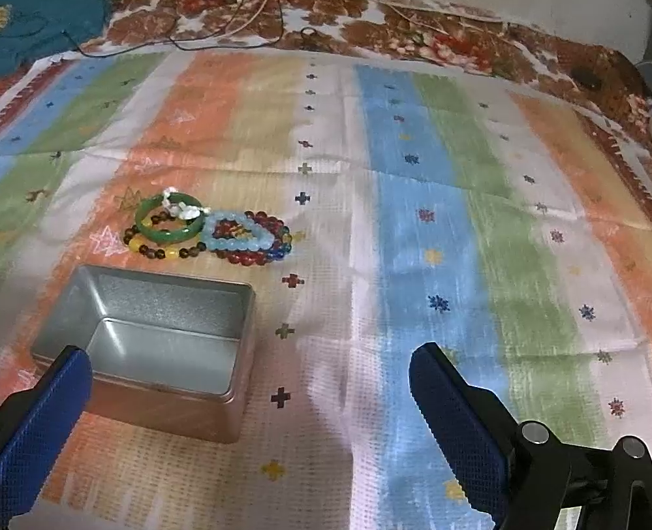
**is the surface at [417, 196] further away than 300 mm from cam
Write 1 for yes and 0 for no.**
1

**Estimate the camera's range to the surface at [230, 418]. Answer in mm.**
229 mm

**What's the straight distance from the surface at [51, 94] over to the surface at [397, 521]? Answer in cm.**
81.6 cm

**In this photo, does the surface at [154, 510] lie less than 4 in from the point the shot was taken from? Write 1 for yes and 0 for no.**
0

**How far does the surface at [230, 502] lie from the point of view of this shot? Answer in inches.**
8.7 in

